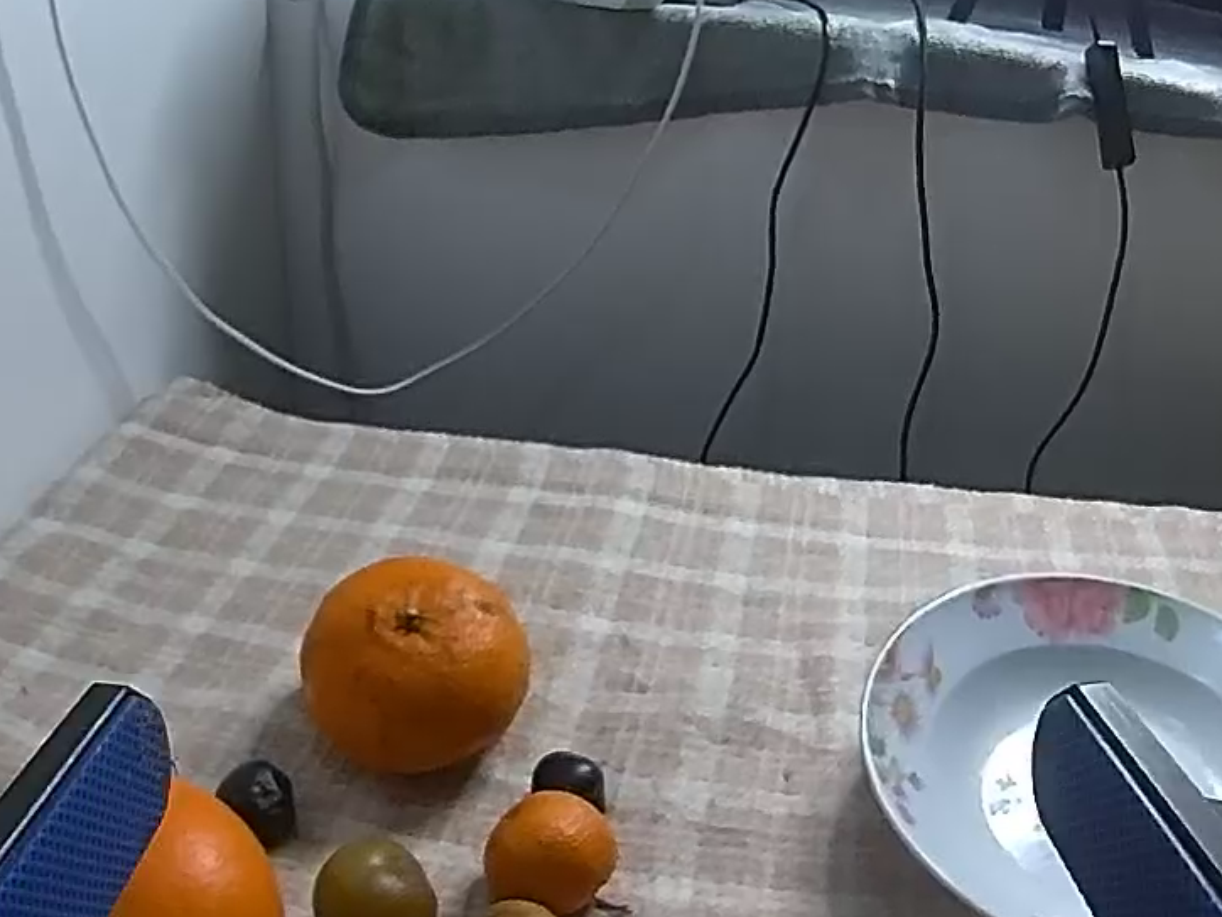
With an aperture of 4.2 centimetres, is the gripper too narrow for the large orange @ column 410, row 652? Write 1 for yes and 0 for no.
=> 1
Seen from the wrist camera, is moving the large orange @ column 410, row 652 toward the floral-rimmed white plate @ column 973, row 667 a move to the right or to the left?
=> Right
